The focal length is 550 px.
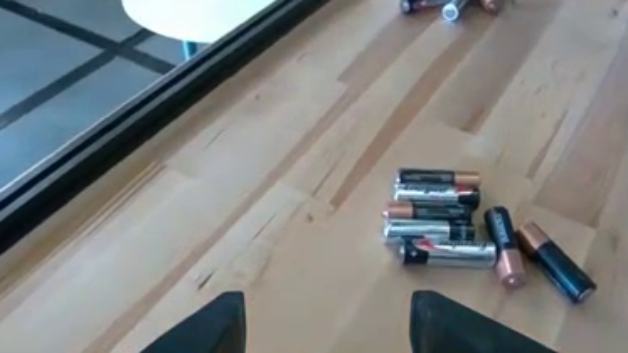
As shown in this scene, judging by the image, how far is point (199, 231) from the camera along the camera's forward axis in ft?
1.022

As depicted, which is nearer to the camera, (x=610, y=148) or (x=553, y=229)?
(x=553, y=229)

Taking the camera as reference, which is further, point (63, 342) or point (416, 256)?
point (416, 256)

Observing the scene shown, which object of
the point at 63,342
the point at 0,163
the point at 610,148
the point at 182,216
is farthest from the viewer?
the point at 0,163

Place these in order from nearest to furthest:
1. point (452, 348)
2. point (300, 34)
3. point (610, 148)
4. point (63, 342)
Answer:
point (452, 348), point (63, 342), point (610, 148), point (300, 34)

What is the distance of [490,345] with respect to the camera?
0.079m

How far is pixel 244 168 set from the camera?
0.352 metres

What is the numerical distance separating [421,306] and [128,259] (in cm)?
23.1

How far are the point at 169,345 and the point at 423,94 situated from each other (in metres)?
0.366

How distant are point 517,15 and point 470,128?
0.588 ft

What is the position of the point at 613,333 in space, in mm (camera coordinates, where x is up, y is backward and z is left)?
(-78, -271, -149)

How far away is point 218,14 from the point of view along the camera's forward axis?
0.924 meters

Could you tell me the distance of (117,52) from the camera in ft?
6.961

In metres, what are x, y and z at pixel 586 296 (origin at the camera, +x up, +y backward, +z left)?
(-0.062, -0.281, -0.140)

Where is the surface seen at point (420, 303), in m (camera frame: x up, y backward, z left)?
(-0.024, -0.102, -0.020)

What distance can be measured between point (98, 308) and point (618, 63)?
431 mm

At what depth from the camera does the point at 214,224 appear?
0.316 metres

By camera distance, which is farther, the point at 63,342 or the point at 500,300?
the point at 500,300

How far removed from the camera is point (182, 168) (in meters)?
0.350

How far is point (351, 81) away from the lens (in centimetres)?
42.8

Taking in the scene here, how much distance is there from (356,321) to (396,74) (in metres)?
0.228

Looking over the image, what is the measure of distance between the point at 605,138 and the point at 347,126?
0.176 meters

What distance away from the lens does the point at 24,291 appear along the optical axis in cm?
27.6
